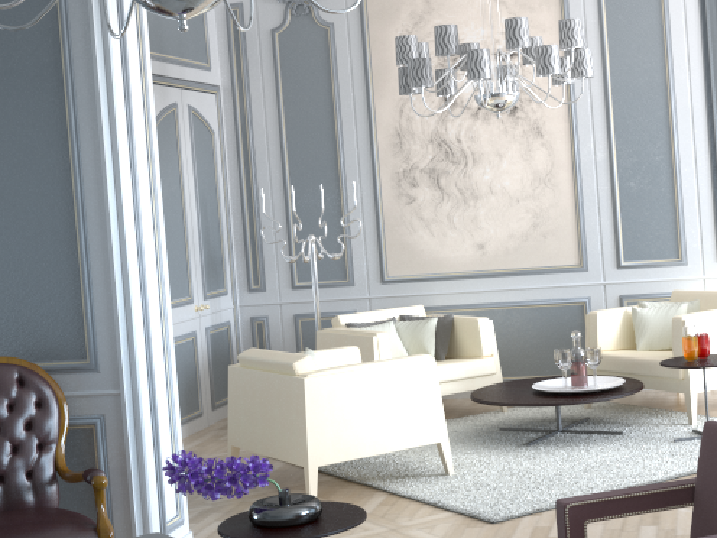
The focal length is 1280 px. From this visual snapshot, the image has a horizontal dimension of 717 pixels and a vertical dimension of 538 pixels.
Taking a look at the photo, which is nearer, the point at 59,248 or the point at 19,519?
the point at 19,519

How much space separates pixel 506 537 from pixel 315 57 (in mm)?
4154

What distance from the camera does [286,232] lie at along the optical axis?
322 inches

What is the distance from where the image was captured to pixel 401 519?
508cm

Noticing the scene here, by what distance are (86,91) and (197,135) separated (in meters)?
3.33

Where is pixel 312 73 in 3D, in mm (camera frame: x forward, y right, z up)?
(8057, -285, 1233)

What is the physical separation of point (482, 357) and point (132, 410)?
304 cm

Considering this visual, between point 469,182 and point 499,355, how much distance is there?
1.07 m

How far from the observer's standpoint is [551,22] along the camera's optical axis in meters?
7.64

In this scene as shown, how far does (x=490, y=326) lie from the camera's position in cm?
724

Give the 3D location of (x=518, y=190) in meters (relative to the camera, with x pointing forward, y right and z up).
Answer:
(7.76, 0.97, 0.48)

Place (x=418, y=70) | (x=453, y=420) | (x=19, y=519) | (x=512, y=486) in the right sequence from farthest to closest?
(x=453, y=420) > (x=418, y=70) > (x=512, y=486) > (x=19, y=519)

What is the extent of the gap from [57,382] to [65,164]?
30.4 inches

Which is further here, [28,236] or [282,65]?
[282,65]

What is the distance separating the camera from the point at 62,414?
4.50m

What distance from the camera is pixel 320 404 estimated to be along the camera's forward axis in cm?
545

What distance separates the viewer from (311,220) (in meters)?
8.13

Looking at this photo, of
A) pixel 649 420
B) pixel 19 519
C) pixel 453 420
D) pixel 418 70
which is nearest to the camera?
pixel 19 519

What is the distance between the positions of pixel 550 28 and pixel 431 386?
2.87 meters

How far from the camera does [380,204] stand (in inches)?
315

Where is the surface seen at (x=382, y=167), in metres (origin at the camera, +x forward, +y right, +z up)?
(7.98, 0.15, 0.64)

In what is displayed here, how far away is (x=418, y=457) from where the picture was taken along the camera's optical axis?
6204 millimetres
